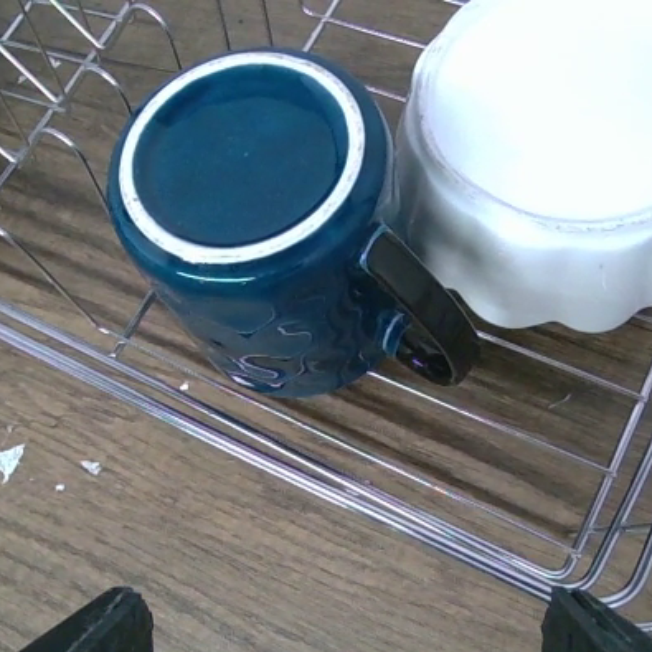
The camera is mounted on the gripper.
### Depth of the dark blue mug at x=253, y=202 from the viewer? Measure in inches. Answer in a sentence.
From where the picture was taken, the dark blue mug at x=253, y=202 is about 6.9 in away.

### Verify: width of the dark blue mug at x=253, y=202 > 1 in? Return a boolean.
true

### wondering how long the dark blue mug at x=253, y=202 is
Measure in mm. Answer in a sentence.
The length of the dark blue mug at x=253, y=202 is about 115 mm.

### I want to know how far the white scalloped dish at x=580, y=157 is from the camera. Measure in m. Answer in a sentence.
The range from the camera to the white scalloped dish at x=580, y=157 is 0.206 m.

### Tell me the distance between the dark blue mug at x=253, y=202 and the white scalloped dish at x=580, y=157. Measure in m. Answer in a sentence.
The direct distance between the dark blue mug at x=253, y=202 and the white scalloped dish at x=580, y=157 works out to 0.108 m.

